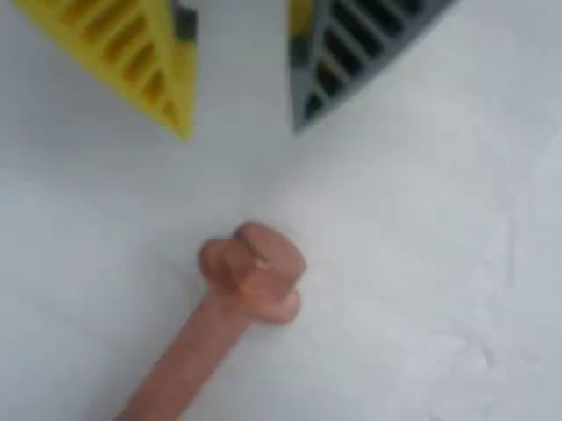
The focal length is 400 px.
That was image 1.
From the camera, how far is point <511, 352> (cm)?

About 15.9 centimeters.

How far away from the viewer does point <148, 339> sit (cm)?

I'd estimate 15.1 centimeters.

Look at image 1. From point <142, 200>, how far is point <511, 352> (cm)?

15.9 centimeters

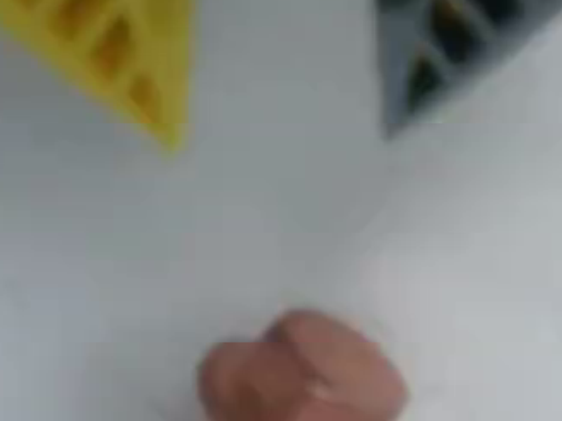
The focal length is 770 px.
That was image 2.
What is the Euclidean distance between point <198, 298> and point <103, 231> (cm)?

I'd say 2.3 centimeters.

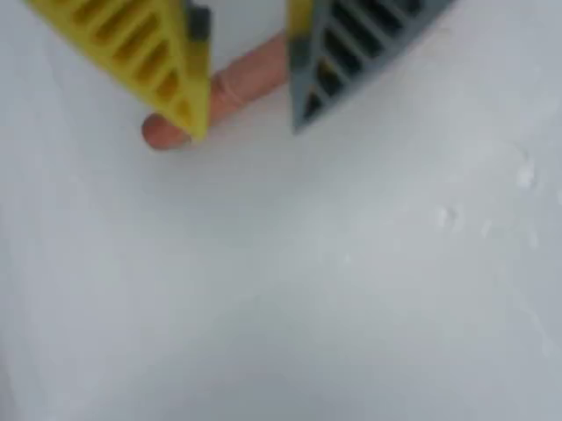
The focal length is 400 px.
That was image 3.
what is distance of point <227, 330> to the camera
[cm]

It's about 18.2 centimeters away.

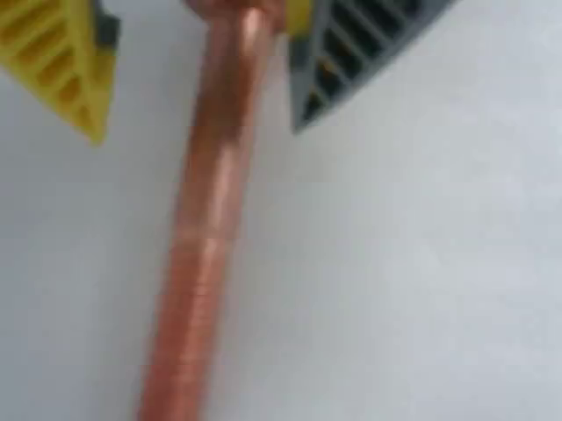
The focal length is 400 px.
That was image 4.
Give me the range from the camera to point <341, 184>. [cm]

It's roughly 15.3 centimeters from the lens.

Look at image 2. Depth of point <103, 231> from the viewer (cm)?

It's about 16.0 centimeters away.

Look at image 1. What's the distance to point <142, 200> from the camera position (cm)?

I'd say 15.8 centimeters.

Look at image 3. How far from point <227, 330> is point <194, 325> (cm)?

The distance is about 1.5 centimeters.

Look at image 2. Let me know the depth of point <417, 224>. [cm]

The depth is 15.6 centimeters.

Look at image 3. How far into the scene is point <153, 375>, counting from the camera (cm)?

Looks like 16.6 centimeters.

